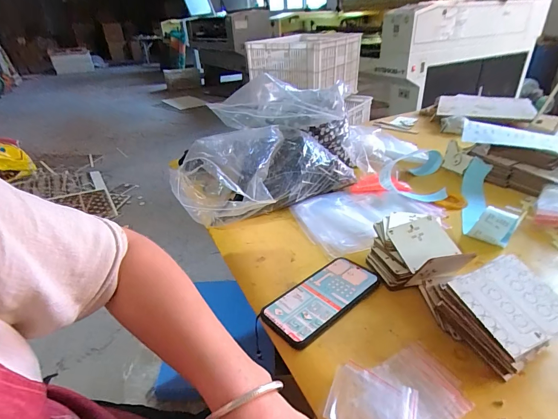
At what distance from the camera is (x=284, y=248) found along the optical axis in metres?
0.558

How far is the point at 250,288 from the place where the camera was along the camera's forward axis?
0.486 metres

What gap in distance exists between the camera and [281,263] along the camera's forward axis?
0.524 m

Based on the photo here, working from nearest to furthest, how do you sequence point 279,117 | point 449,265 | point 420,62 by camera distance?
point 449,265
point 279,117
point 420,62

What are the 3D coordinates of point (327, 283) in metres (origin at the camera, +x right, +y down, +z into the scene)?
(0.068, 0.103, 0.464)

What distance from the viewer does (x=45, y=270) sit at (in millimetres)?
265

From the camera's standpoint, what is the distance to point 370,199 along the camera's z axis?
697mm

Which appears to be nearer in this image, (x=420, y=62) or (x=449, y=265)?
(x=449, y=265)

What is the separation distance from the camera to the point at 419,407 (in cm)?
31.6

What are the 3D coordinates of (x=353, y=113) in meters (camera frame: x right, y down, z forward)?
(0.406, -0.521, 1.813)

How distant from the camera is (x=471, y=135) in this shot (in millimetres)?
760

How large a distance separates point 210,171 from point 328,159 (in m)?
0.266

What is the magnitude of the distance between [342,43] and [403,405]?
70.38 inches

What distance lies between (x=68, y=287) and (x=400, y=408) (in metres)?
0.323

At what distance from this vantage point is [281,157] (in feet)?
2.294

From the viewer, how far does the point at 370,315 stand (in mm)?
427

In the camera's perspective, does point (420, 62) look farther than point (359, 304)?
Yes

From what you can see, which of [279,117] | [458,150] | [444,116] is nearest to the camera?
[279,117]

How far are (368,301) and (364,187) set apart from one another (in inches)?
12.99

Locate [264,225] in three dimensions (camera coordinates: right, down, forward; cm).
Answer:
(-2.8, 3.1, 61.9)

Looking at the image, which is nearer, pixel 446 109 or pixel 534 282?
pixel 534 282

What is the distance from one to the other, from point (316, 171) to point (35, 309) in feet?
1.674

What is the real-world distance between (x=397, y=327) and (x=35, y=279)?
0.376 meters
